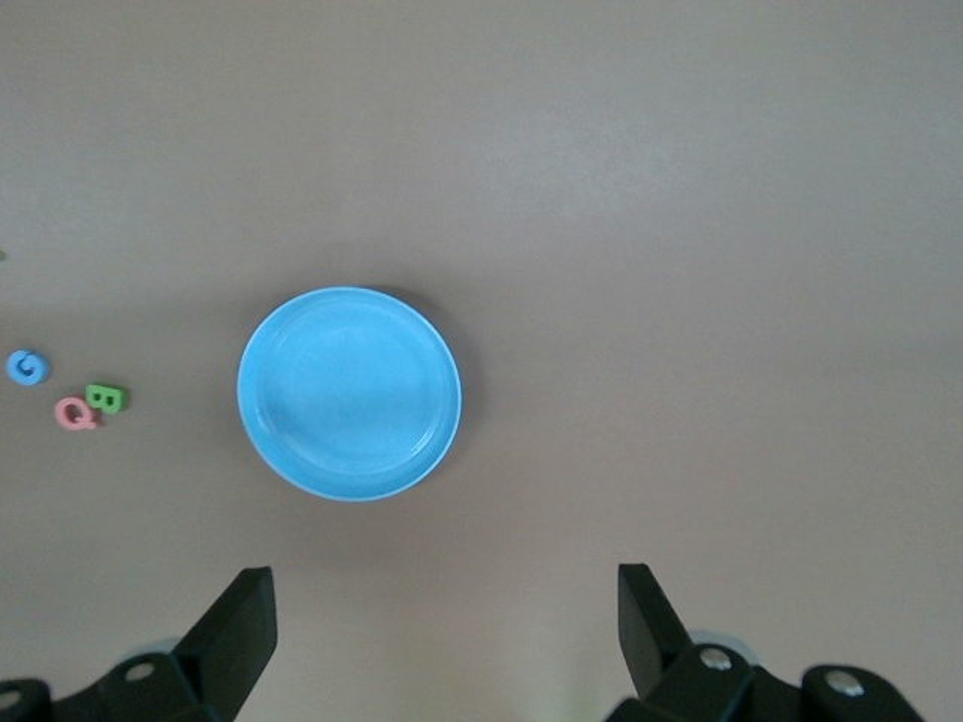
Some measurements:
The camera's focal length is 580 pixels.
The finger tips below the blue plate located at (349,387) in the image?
Yes.
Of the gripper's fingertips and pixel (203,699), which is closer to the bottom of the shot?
Pixel (203,699) is nearer the bottom of the shot than the gripper's fingertips.
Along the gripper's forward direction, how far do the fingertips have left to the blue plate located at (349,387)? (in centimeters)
Only counting the approach direction, the blue plate located at (349,387) is forward of the fingertip plane by 37.3 centimeters.
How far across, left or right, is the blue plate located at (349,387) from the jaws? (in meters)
The lateral offset of the blue plate located at (349,387) from the gripper fingertips is 0.110 meters left.
